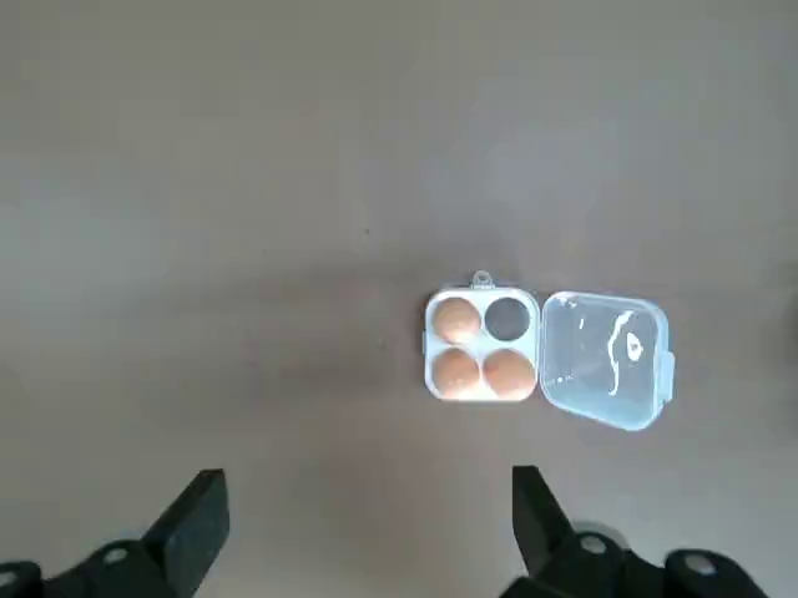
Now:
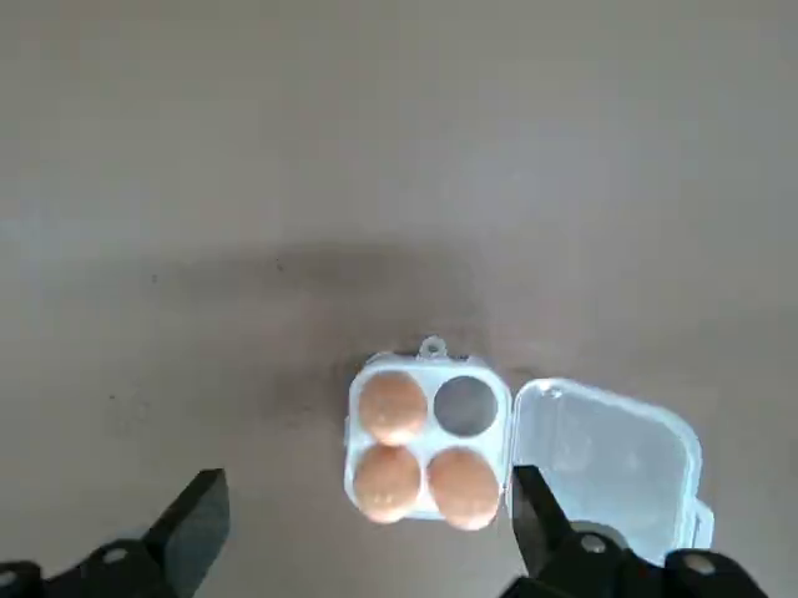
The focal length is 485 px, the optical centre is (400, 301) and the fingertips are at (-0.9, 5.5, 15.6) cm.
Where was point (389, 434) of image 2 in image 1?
[455, 340]
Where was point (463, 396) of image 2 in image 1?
[505, 312]
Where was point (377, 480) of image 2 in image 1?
[449, 370]
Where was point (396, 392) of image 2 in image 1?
[458, 310]
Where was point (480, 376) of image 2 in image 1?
[516, 297]
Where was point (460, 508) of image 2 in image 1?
[509, 387]
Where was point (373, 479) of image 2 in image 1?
[446, 370]
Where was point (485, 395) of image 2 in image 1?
[521, 310]
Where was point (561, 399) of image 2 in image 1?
[576, 307]
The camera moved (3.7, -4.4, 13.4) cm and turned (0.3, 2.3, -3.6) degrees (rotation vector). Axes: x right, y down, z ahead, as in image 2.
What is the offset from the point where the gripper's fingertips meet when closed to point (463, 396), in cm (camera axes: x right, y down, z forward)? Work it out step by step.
In image 1: (505, 312)
Lens distortion: small
Without the rotation = (505, 312) rotated by (-0.3, -2.3, 3.6) degrees = (484, 320)
Parallax in y = 320 - 396 = -76 px
Pixels from centre = 320 - 301 = 19 px
Depth = (focal length × move down - pixels from centre × move ahead) / parallax = (485 × (-4.4) - 19 × 13.4) / (-76) = (-2134 - 254.6) / (-76) = -2388.6 / (-76) = 31.4 cm
Right of the camera = (x - centre x) × depth / focal length = (463 - 400) × 31.4 / 485 = 4.1 cm
Down from the camera = (y - centre y) × depth / focal length = (396 - 301) × 31.4 / 485 = 6.2 cm
Offset = (right, down, depth) - fingertips = (4.1, 6.2, 31.4) - (-0.9, 5.5, 15.6) = (5.0, 0.7, 15.8) cm
Would closing now pinch that exact spot? no
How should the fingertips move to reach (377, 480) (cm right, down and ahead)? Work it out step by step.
In image 1: (449, 370)
Lens distortion: small
Without the rotation = (449, 370) rotated by (-0.3, -2.3, 3.6) degrees = (425, 375)
Parallax in y = 375 - 480 = -105 px
Pixels from centre = 375 - 301 = 74 px
Depth = (focal length × move down - pixels from centre × move ahead) / parallax = (485 × (-4.4) - 74 × 13.4) / (-105) = (-2134 - 991.6) / (-105) = -3125.6 / (-105) = 29.8 cm
Right of the camera = (x - centre x) × depth / focal length = (377 - 400) × 29.8 / 485 = -1.4 cm
Down from the camera = (y - centre y) × depth / focal length = (480 - 301) × 29.8 / 485 = 11.0 cm
Offset = (right, down, depth) - fingertips = (-1.4, 11.0, 29.8) - (-0.9, 5.5, 15.6) = (-0.5, 5.5, 14.2) cm
Would closing now pinch that exact spot? no
